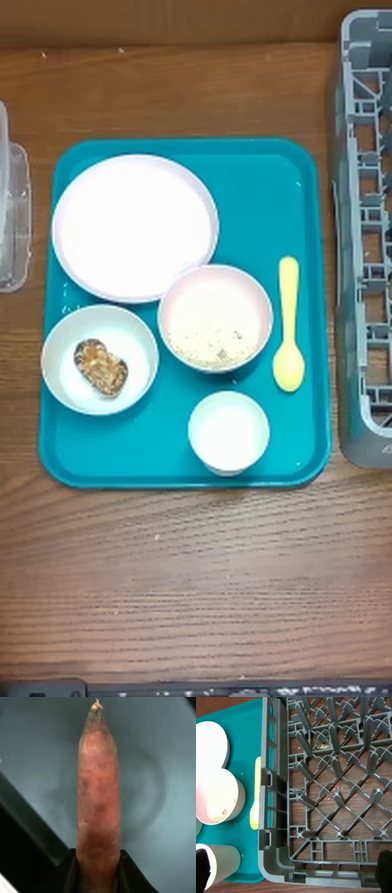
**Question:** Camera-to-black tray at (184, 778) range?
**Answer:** The black tray at (184, 778) sits 5.7 inches from the camera.

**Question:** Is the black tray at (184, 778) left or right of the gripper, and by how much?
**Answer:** The lateral offset of the black tray at (184, 778) from the gripper fingertips is 2.8 inches to the right.

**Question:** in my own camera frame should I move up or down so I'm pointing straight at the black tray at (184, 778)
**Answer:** For pointing at the black tray at (184, 778), the required shift in the wrist image is up.

